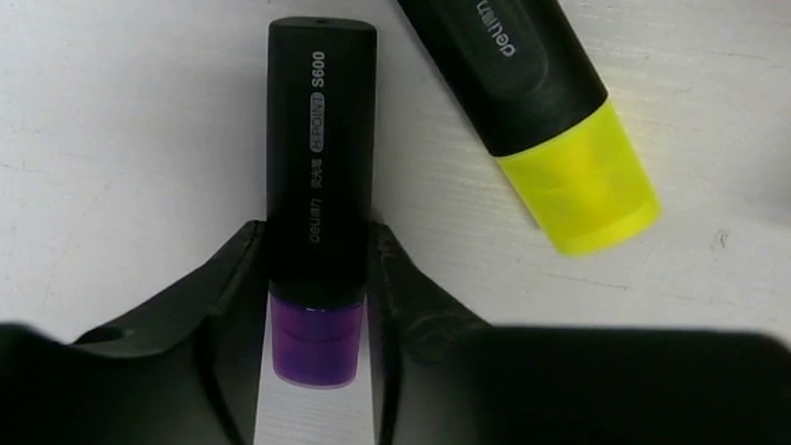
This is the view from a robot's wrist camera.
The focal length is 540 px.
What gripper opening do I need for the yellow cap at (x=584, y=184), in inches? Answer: The true width of the yellow cap at (x=584, y=184) is 1.0in.
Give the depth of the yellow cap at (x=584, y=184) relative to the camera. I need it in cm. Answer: The yellow cap at (x=584, y=184) has a depth from the camera of 11.7cm.
